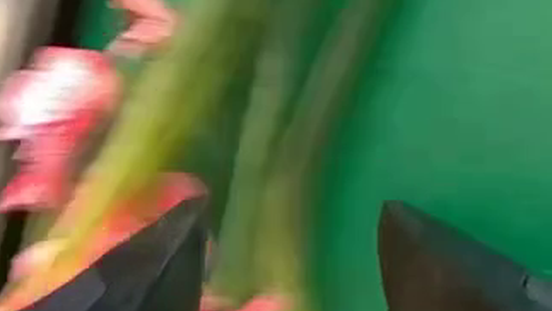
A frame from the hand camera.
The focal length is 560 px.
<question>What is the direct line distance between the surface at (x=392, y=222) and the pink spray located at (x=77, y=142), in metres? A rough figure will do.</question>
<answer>About 0.09 m.</answer>
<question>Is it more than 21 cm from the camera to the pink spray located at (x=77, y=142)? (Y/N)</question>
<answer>N.</answer>
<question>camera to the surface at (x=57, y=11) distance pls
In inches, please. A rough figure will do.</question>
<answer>About 7 in.</answer>
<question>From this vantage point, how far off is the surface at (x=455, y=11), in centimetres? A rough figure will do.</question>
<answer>About 10 cm.</answer>
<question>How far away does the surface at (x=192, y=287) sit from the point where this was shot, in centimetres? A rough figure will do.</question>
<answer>About 7 cm.</answer>
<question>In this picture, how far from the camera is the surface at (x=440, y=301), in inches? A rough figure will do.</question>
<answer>About 3 in.</answer>
